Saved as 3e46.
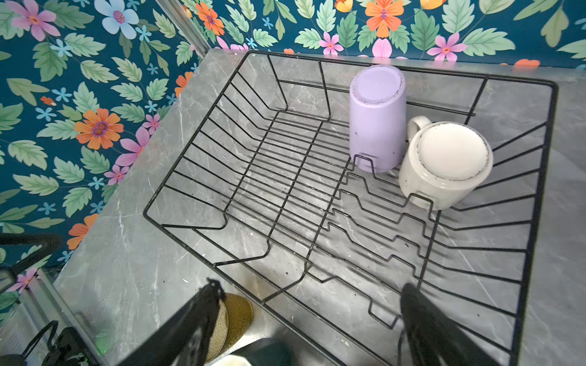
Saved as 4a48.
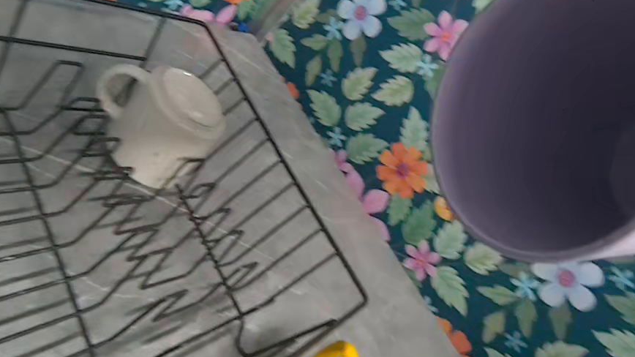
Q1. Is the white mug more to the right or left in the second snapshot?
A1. Left

